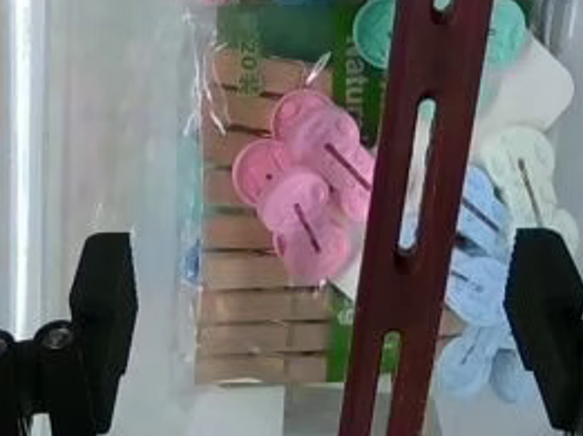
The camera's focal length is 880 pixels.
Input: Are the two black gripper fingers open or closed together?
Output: The gripper fingers are open, with a wide gap between them.
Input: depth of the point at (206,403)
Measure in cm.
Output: 36 cm
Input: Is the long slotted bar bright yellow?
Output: No, it's dark reddish-brown.
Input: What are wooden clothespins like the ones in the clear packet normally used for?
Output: They are normally used to hang laundry on a line to dry.
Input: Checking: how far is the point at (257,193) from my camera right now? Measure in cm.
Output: 31 cm
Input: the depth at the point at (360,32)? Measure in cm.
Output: 29 cm
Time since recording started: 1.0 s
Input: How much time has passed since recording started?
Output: 1.0 s has passed since recording started.
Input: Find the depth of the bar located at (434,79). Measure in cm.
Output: 17 cm
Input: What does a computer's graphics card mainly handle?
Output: Producing images for the display
